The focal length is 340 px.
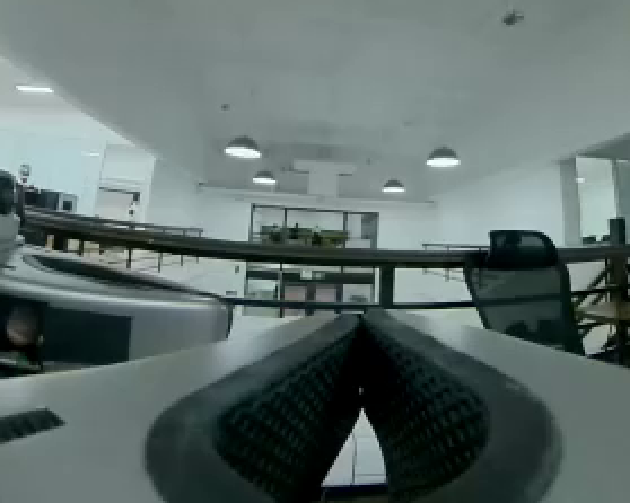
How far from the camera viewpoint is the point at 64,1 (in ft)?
8.604

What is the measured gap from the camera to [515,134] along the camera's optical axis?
4.246 meters

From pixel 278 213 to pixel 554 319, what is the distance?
615.9 centimetres

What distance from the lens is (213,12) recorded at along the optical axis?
3131 mm

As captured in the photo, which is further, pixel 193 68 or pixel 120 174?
pixel 120 174

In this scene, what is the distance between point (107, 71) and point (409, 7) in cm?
388.8

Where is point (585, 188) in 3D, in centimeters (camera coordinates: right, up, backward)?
(391.9, 68.8, -401.9)

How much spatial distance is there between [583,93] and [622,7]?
1079mm

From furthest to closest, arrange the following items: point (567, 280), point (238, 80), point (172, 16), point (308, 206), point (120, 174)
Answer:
point (308, 206), point (120, 174), point (238, 80), point (172, 16), point (567, 280)

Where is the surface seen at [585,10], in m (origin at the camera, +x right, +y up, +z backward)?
(2.849, 2.367, -2.263)

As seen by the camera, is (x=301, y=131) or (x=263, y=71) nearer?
(x=263, y=71)

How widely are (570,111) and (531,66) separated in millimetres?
898

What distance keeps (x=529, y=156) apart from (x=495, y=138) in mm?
847

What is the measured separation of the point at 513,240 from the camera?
1311 millimetres

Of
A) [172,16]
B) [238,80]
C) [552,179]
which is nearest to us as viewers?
[172,16]

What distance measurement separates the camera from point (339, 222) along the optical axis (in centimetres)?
712.4

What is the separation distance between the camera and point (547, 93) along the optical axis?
11.206ft

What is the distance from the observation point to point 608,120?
8.620 feet

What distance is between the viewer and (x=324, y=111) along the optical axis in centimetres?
529.0

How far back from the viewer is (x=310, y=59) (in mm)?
3918

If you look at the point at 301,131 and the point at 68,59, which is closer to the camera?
the point at 68,59

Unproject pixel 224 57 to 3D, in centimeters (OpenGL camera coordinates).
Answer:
(-128.0, 246.3, -399.2)

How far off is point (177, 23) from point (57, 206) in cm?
268.4
